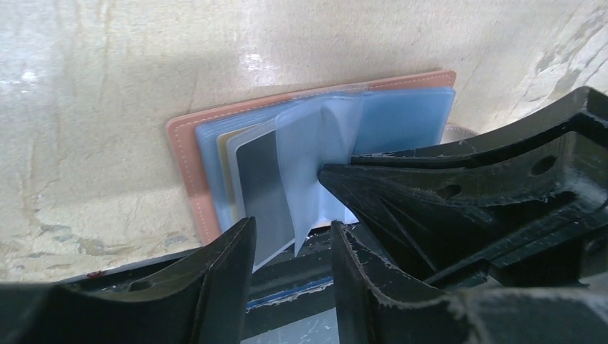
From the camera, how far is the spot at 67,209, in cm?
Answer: 14.0 centimeters
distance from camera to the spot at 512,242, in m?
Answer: 0.107 meters
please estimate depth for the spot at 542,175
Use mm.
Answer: 92 millimeters
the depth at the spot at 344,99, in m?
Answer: 0.155 meters
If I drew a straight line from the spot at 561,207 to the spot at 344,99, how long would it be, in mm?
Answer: 99 millimeters
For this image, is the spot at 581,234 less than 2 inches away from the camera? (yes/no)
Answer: no
